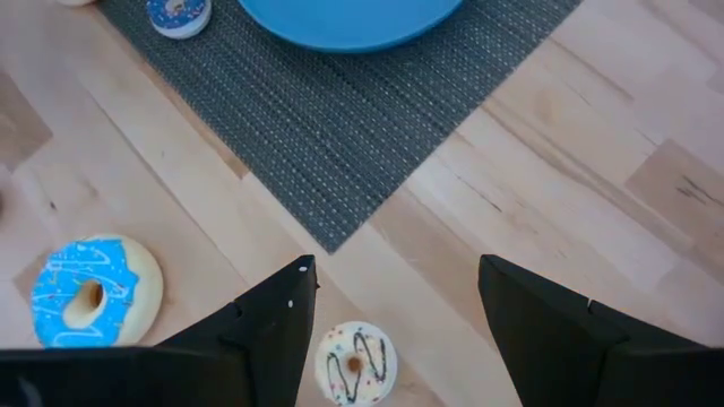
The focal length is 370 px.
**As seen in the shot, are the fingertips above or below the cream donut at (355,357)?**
The fingertips appear above the cream donut at (355,357) in the shot.

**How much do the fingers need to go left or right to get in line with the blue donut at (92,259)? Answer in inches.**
Maybe 7.3 inches to the left.

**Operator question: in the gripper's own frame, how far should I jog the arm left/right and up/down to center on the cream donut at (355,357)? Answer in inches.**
The gripper should go 0.6 inches to the left and 4.3 inches down.

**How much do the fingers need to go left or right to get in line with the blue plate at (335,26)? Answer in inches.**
Maybe 1.2 inches to the left.

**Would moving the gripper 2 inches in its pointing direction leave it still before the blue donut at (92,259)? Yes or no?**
Yes

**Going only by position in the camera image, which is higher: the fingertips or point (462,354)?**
The fingertips are higher in the camera image.

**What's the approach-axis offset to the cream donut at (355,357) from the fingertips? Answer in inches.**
3.2 inches in the pointing direction.

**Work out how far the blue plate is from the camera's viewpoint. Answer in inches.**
10.5 inches.

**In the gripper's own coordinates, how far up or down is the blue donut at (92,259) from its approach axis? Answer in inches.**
For the arm to point straight at the blue donut at (92,259), its up/down shift in the gripper frame is 2.4 inches down.

